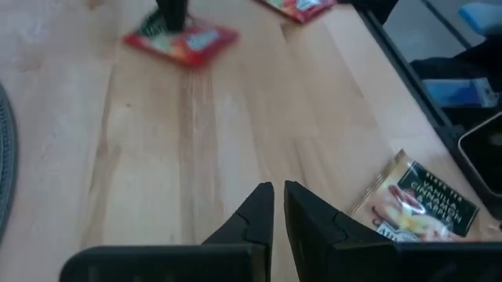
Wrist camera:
(1) Work out whether, in its camera frame, the gripper shifts up or down to point straight at the red tea packet located at 190,46. Reply in plain English.
Solution: Up, toward the red tea packet located at 190,46.
(2) Is the red tea packet located at 190,46 on the gripper's right or left side? Reply in plain English.
Solution: Left, that's it.
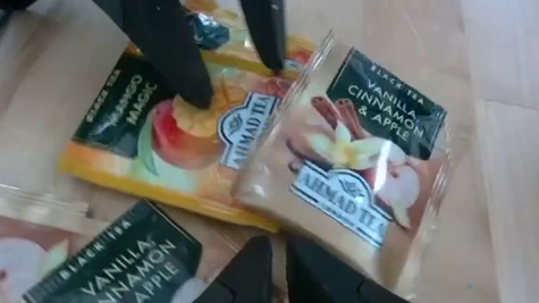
(3) Work out whether, in its camera frame, the gripper shifts up or down to point straight at the packet located at 363,143. Reply in plain English.
Solution: Up, toward the packet located at 363,143.
(4) Is the dark green label located at 401,117 on the gripper's right or left side? Reply in plain English.
Solution: Right, that's it.
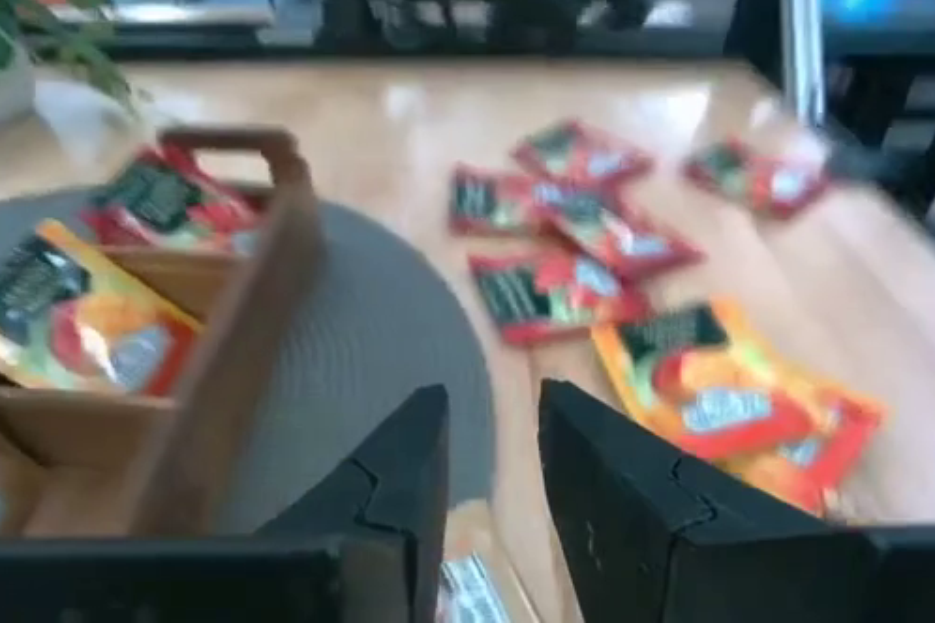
(5) Is the red strawberry packet located at 774,184 on the gripper's right or left side? Reply in plain English.
Solution: Right, that's it.
